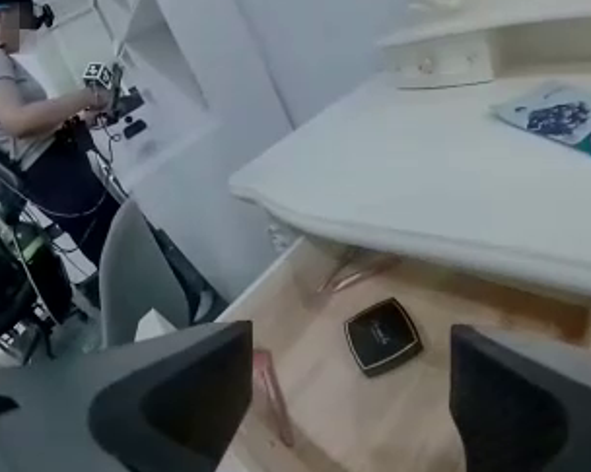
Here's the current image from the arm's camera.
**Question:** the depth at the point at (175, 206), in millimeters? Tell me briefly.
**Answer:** About 930 millimeters.

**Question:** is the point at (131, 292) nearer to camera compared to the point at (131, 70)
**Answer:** yes

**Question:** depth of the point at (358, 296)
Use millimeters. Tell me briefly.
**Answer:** Looks like 360 millimeters.

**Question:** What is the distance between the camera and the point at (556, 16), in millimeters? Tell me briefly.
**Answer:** 189 millimeters from the camera.

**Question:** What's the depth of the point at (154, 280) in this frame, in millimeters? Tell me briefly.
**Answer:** 560 millimeters from the camera.

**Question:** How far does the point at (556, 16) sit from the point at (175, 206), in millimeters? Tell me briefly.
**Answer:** About 1013 millimeters, straight-line.

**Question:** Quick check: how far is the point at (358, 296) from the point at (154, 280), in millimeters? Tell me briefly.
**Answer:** Looks like 399 millimeters.

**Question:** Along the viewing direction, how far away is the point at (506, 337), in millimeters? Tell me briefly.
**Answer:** About 69 millimeters from the camera.

